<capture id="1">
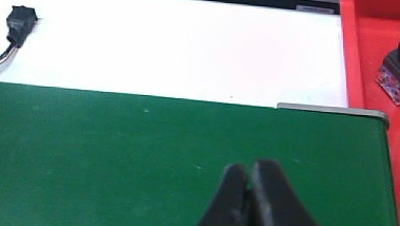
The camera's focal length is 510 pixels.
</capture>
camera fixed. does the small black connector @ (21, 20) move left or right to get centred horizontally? Right.
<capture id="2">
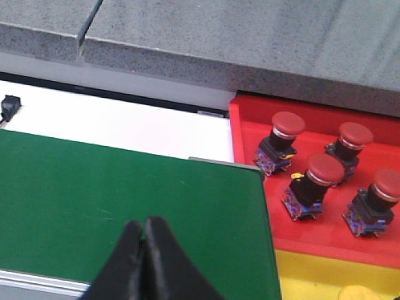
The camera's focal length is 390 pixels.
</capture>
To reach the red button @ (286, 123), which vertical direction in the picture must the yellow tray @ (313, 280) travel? Up.
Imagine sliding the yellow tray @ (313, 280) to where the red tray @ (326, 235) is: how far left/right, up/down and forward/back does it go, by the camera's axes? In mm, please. Right 32 mm, up 33 mm, forward 44 mm.
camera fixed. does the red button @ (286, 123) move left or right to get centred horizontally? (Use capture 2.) Left.
